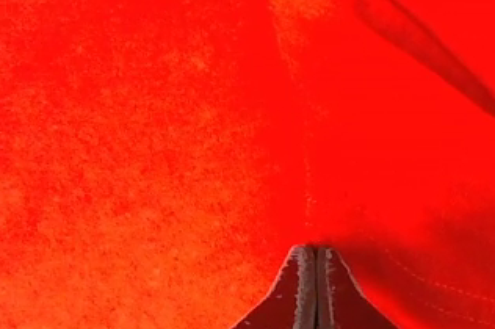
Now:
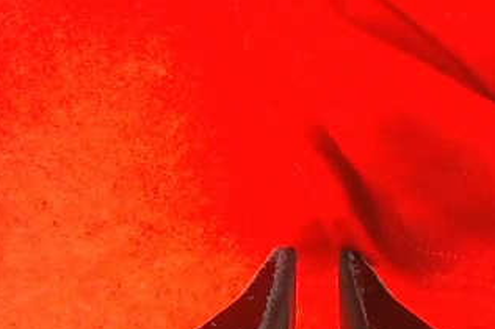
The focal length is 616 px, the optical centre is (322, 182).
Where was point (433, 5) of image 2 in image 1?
[458, 25]
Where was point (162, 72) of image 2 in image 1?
[200, 65]
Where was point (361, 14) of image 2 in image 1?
[387, 27]
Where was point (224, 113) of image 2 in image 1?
[252, 110]
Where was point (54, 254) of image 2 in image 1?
[81, 228]
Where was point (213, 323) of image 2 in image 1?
on the gripper
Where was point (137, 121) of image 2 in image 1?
[172, 108]
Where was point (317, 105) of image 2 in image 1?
[338, 111]
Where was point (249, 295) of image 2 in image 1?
on the gripper
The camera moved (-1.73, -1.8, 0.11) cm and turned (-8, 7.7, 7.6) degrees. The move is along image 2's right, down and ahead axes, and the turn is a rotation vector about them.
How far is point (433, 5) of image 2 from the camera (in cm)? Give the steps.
Match in image 1: (458, 25)
Lens distortion: small
Without the rotation = (458, 25) rotated by (8, -7.7, -7.6) degrees = (350, -79)
Shift in y = -79 - 5 = -84 px
Pixels from centre = -79 - 182 = -261 px
Depth = (focal length · move down - pixels from centre · move ahead) / shift = (616 · (-1.8) - (-261) · 0.11) / (-84) = (-1108.8 - (-28.71)) / (-84) = -1080.09 / (-84) = 12.9 cm
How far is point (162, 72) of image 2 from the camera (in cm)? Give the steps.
Match in image 1: (200, 65)
Lens distortion: small
Without the rotation = (200, 65) rotated by (8, -7.7, -7.6) degrees = (83, -9)
Shift in y = -9 - 72 = -81 px
Pixels from centre = -9 - 182 = -191 px
Depth = (focal length · move down - pixels from centre · move ahead) / shift = (616 · (-1.8) - (-191) · 0.11) / (-81) = (-1108.8 - (-21.01)) / (-81) = -1087.79 / (-81) = 13.4 cm
